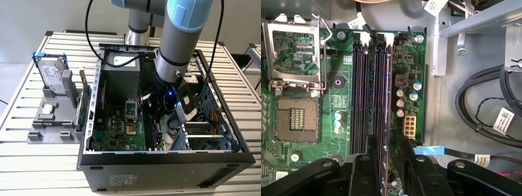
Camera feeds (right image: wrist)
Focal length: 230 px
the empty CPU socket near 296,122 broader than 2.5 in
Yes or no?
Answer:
No
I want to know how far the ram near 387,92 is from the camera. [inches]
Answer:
7.9 in
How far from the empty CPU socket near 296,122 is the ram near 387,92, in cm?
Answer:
9.1 cm
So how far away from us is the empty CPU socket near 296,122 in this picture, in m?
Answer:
0.213 m
